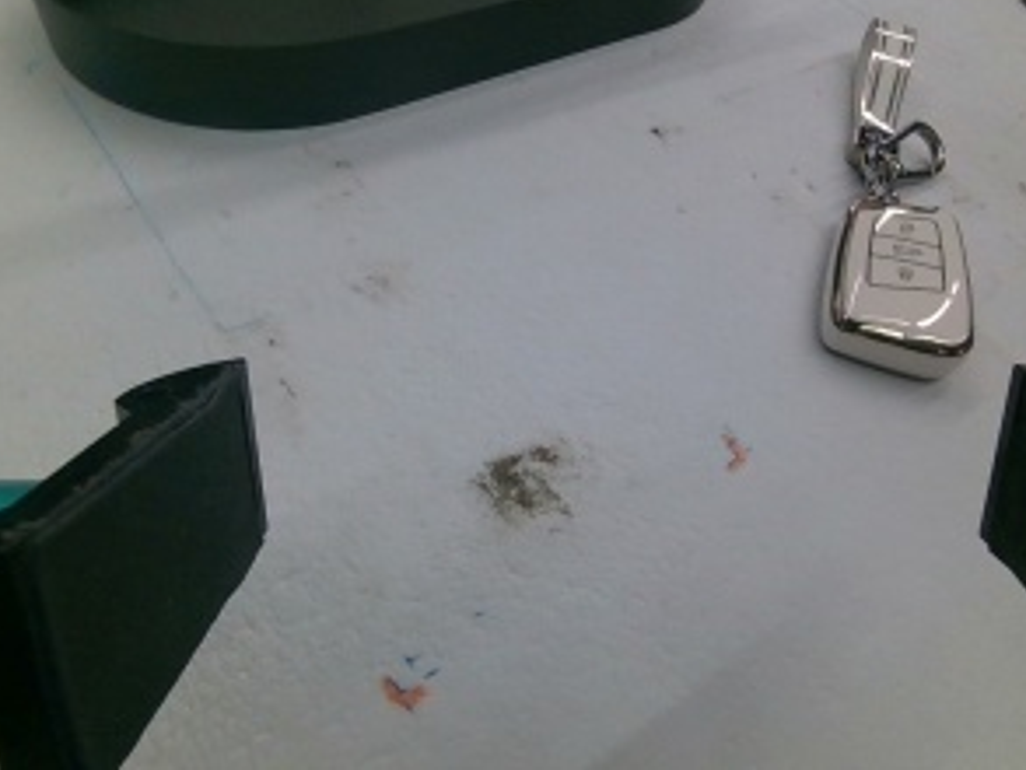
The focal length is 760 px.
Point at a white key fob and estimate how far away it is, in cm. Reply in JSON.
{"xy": [898, 306], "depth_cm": 21.6}
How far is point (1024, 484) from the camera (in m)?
0.09
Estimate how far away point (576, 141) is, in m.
0.27
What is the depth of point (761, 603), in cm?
17.2
